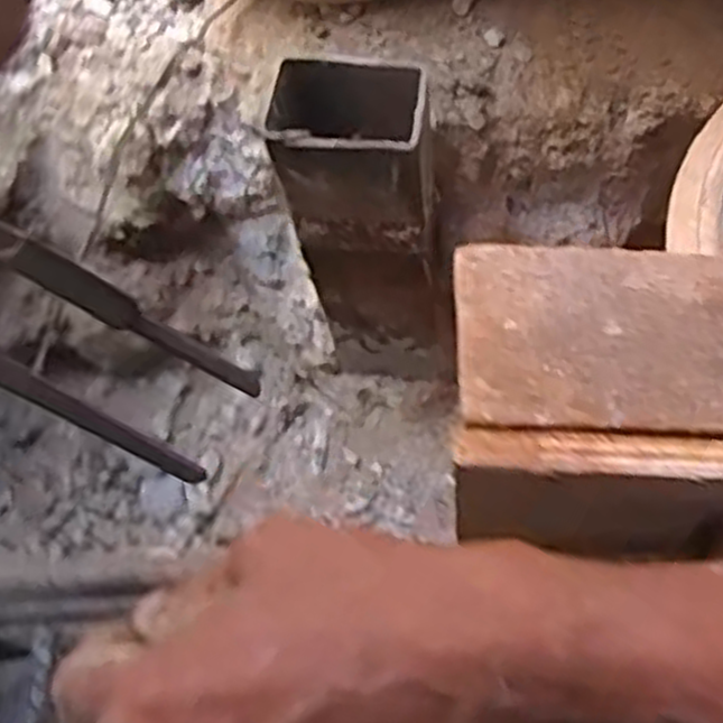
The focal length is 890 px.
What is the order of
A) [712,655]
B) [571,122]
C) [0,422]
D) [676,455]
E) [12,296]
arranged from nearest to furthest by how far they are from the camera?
1. [712,655]
2. [676,455]
3. [571,122]
4. [12,296]
5. [0,422]

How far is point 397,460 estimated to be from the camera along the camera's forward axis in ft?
1.913

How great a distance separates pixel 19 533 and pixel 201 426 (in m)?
0.111

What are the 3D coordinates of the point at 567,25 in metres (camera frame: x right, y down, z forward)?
(0.099, -0.162, 0.404)

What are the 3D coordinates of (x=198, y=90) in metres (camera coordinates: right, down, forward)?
(-0.080, -0.139, 0.459)

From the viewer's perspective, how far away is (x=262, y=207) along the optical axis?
0.504m

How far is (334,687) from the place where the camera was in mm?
220

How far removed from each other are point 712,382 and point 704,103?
194mm

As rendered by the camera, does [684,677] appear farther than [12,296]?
No

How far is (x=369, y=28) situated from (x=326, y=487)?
293mm

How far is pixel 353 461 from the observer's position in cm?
59.0

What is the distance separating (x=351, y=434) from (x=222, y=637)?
35.7 cm

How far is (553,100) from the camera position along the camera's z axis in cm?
39.8

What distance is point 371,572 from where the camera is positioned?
0.234 m

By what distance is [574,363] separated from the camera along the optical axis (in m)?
0.264

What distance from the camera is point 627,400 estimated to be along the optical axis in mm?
258

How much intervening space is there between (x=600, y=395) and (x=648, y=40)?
0.224m

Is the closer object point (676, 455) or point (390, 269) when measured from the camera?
point (676, 455)

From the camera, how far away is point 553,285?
270 millimetres

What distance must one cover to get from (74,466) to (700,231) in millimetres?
404

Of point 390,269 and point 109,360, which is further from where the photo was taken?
point 109,360

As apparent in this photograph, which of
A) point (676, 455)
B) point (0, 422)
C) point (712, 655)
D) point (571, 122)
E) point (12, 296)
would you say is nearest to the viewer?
point (712, 655)

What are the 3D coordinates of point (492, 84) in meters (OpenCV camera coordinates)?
(0.060, -0.127, 0.394)
